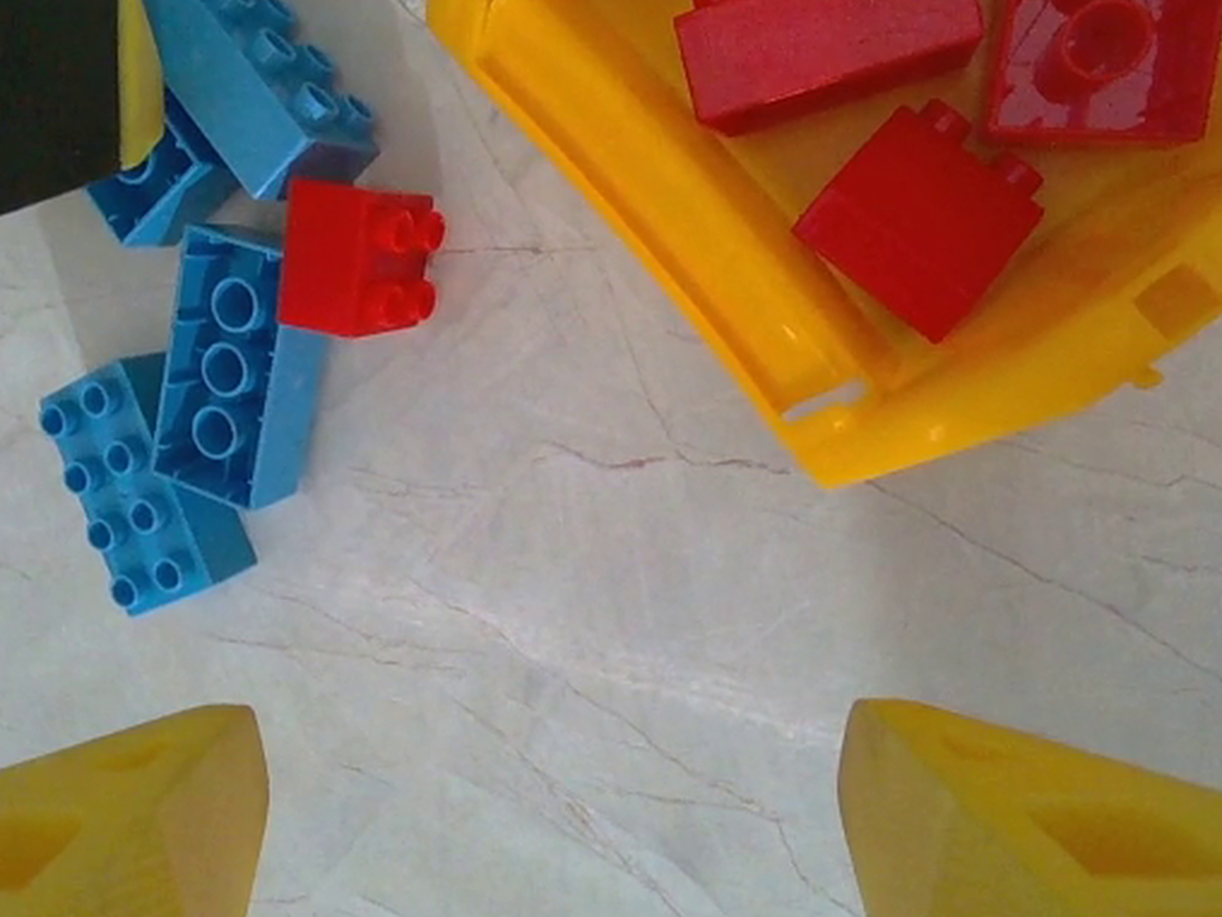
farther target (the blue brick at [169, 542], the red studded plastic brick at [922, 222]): The blue brick.
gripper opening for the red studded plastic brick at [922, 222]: 3.1 cm.
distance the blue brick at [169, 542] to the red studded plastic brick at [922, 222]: 19.2 cm.
